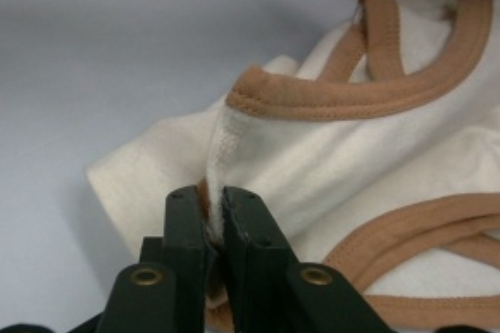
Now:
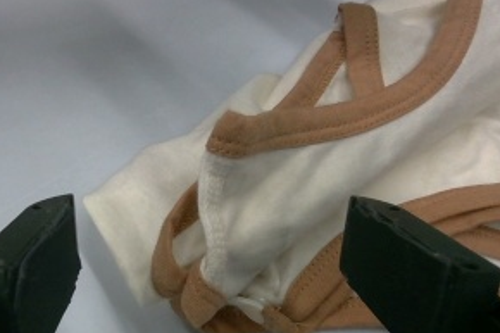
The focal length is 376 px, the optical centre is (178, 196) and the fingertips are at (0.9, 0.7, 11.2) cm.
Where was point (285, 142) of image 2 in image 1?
[309, 114]
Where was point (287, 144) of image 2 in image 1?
[310, 116]
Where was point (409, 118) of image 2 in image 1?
[435, 105]
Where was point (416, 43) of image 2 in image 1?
[435, 38]
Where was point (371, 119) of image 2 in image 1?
[398, 102]
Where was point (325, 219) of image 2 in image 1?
[341, 202]
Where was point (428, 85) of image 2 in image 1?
[452, 75]
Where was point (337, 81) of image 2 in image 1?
[358, 72]
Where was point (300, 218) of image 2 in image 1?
[315, 195]
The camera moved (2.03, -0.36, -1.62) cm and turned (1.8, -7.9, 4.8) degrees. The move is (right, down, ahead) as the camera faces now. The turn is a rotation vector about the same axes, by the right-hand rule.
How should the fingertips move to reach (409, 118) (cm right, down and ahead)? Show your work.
In image 1: (435, 105)
Lens distortion: small
With the camera's turn undone = (435, 105) rotated by (-1.8, 7.9, -4.8) degrees = (507, 82)
Parallax in x = 507 − 409 = 98 px
Pixels from centre = 507 − 178 = 329 px
Depth = (focal length × move right − pixels from centre × move ahead) / parallax = (376 × 2.03 − 329 × (-1.62)) / 98 = (763.28 − (-532.98)) / 98 = 1296.26 / 98 = 13.2 cm
Right of the camera = (x − centre x) × depth / focal length = (409 − 178) × 13.2 / 376 = 8.1 cm
Down from the camera = (y − centre y) × depth / focal length = (118 − 196) × 13.2 / 376 = -2.7 cm
Offset = (right, down, depth) − fingertips = (8.1, -2.7, 13.2) − (0.9, 0.7, 11.2) = (7.2, -3.4, 2.0) cm
Between the fingers? no
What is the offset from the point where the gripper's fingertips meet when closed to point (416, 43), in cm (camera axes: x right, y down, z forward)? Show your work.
In image 1: (435, 38)
Lens distortion: small
With the camera's turn undone = (435, 38) rotated by (-1.8, 7.9, -4.8) degrees = (499, 10)
Parallax in x = 499 − 416 = 83 px
Pixels from centre = 499 − 178 = 321 px
Depth = (focal length × move right − pixels from centre × move ahead) / parallax = (376 × 2.03 − 321 × (-1.62)) / 83 = (763.28 − (-520.02)) / 83 = 1283.3 / 83 = 15.5 cm
Right of the camera = (x − centre x) × depth / focal length = (416 − 178) × 15.5 / 376 = 9.8 cm
Down from the camera = (y − centre y) × depth / focal length = (43 − 196) × 15.5 / 376 = -6.3 cm
Offset = (right, down, depth) − fingertips = (9.8, -6.3, 15.5) − (0.9, 0.7, 11.2) = (8.9, -7.0, 4.3) cm
Between the fingers? no
